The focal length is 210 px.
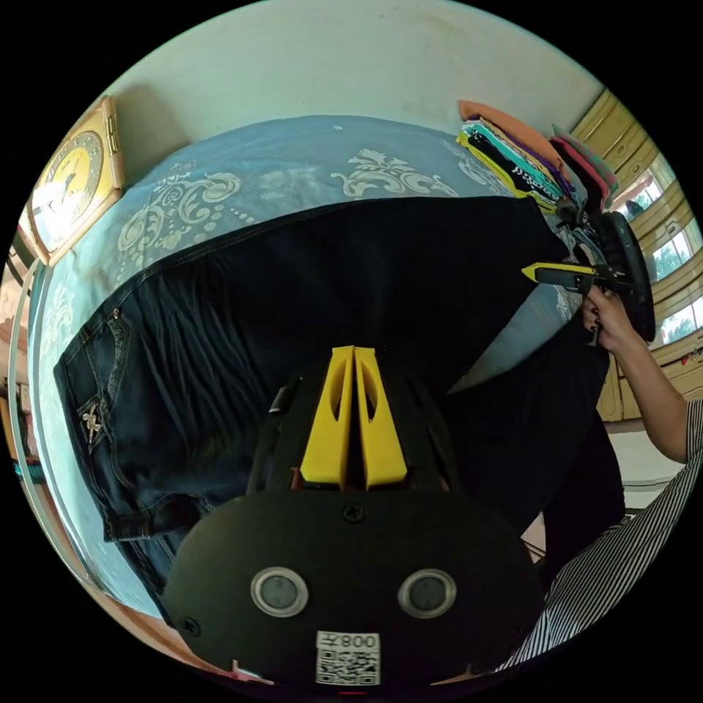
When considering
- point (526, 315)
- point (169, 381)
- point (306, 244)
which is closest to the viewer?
point (169, 381)

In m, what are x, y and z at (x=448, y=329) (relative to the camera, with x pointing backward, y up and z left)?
(-0.230, 0.034, -0.113)

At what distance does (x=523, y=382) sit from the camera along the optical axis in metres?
0.24

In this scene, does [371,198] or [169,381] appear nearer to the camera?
[169,381]

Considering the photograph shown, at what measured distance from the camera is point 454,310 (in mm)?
239

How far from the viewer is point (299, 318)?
0.680 ft

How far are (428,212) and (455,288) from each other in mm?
146

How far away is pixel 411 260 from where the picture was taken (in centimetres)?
24.3

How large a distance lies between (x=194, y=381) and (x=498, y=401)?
0.36m

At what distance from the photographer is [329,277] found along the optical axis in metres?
0.22

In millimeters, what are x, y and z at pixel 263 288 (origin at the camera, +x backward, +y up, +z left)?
(-206, 75, 98)

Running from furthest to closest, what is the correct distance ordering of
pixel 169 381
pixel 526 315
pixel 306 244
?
1. pixel 526 315
2. pixel 306 244
3. pixel 169 381

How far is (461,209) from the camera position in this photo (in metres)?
0.30

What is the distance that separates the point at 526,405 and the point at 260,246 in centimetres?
41.6

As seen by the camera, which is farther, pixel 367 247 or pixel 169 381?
pixel 367 247

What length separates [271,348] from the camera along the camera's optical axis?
198 mm

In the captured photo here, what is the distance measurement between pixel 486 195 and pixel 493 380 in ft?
1.68

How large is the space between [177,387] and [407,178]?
1.707 feet

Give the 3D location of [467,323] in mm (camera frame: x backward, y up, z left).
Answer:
(-241, 44, -147)

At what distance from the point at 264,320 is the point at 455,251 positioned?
284 mm

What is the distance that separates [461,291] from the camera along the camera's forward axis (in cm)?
25.0

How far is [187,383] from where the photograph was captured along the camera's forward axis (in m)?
0.18
